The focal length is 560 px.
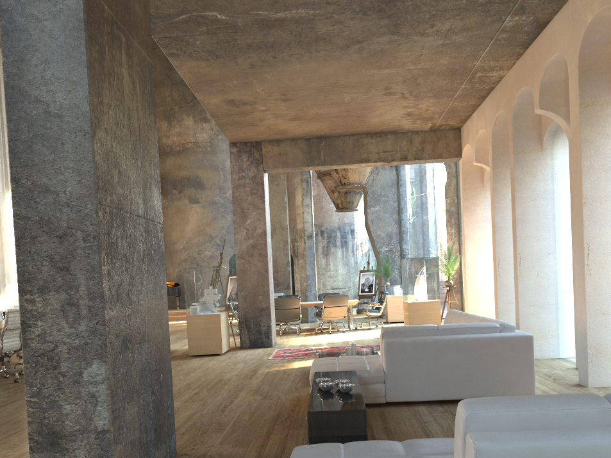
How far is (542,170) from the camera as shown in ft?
25.0

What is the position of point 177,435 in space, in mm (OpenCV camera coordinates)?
(-1025, 1653, 4347)

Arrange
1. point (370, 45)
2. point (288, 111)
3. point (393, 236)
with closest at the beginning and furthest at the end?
point (370, 45) → point (288, 111) → point (393, 236)

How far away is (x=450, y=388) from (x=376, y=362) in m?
0.77

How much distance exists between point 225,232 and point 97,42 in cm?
2163

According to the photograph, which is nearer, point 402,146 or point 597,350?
point 597,350

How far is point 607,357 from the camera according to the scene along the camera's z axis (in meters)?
5.43

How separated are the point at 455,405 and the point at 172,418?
2563mm

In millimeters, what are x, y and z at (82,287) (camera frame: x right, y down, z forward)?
(-1138, 298, 2862)

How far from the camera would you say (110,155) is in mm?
3143

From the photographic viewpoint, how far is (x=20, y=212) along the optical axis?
2912mm

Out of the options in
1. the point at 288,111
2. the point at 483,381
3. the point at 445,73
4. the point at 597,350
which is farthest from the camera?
the point at 288,111

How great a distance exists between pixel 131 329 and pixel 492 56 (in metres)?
5.90

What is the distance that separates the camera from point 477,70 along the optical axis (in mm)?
7722

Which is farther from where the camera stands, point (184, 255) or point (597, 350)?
point (184, 255)

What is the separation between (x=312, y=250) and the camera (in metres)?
16.8

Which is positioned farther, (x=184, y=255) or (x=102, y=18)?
(x=184, y=255)

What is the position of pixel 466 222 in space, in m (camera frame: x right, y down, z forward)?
(2.97, -0.11, 10.49)

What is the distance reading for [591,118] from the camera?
5.66m

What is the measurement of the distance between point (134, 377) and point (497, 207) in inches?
265

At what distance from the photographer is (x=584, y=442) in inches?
69.8

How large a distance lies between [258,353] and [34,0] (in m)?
7.30

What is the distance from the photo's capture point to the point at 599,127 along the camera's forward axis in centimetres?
565
